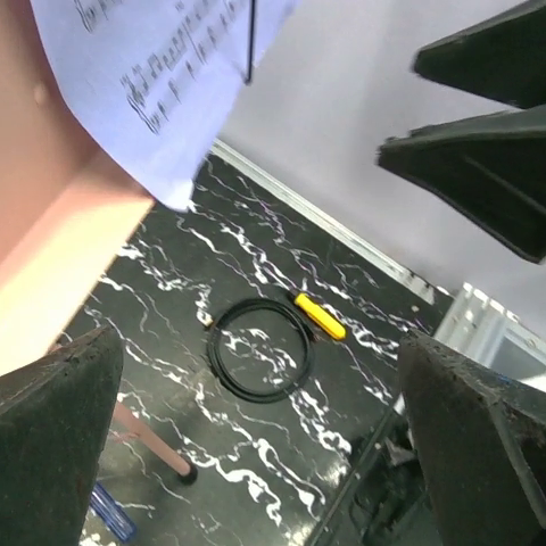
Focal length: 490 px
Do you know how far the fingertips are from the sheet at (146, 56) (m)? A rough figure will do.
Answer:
Roughly 0.13 meters
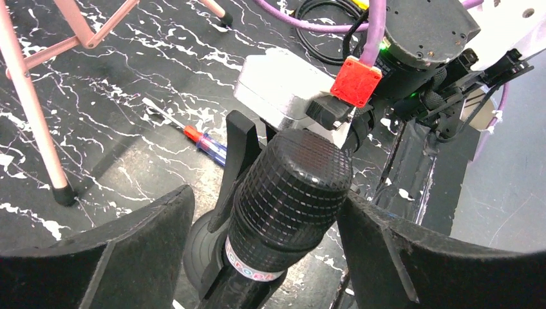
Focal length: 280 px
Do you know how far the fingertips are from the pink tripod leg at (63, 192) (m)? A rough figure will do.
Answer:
Roughly 0.29 meters
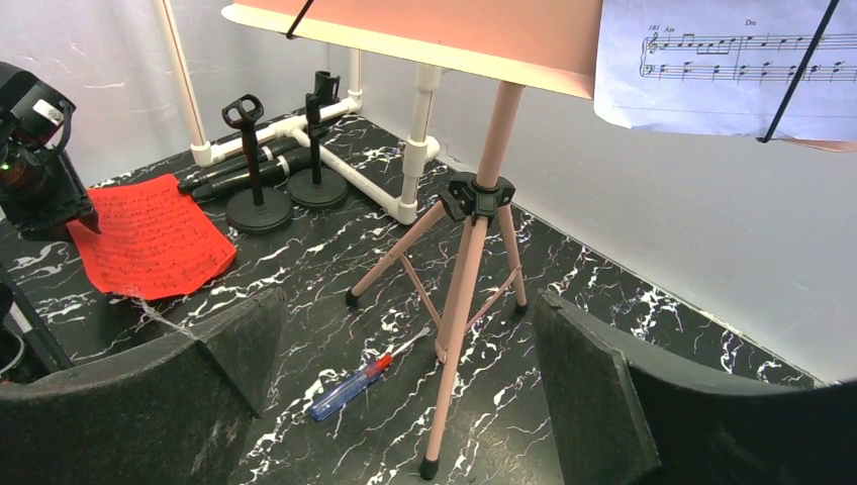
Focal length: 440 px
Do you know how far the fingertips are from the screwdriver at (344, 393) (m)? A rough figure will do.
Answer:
Roughly 0.43 meters
